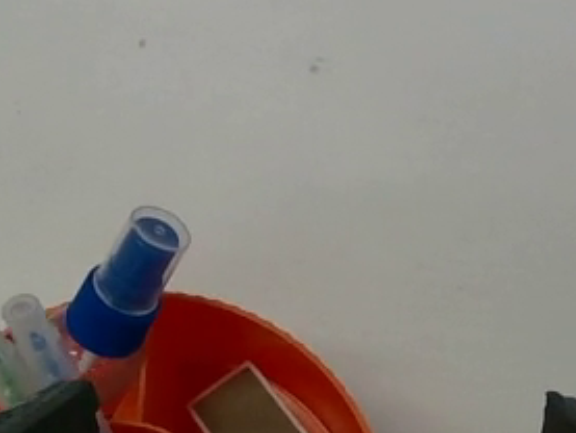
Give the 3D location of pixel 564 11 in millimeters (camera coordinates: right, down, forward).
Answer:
(137, -100, 407)

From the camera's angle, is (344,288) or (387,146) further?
(387,146)

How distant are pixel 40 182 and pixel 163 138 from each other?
0.06m

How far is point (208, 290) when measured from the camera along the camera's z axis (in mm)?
349

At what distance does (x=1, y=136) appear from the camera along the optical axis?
1.250 ft

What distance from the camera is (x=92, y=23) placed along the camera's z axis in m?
0.41

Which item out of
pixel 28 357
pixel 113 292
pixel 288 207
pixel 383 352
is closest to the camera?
pixel 28 357

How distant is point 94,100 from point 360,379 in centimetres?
17.6

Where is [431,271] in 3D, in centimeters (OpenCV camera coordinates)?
(6.3, 2.4, 35.2)

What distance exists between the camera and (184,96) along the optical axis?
38.9 centimetres

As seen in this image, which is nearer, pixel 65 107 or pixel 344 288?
pixel 344 288

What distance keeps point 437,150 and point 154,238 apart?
0.20 metres

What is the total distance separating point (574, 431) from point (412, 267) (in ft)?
0.77

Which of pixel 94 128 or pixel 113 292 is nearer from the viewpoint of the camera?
pixel 113 292

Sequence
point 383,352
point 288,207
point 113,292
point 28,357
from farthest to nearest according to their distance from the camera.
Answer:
point 288,207 > point 383,352 > point 113,292 > point 28,357

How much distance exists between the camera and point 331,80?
1.286ft

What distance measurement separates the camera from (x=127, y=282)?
214 millimetres

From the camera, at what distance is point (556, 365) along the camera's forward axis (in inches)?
13.14

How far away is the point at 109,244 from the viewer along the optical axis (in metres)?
0.36

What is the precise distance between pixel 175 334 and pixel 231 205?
0.11m

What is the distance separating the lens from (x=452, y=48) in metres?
0.40

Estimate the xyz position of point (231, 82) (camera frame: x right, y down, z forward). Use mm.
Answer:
(-25, -61, 392)
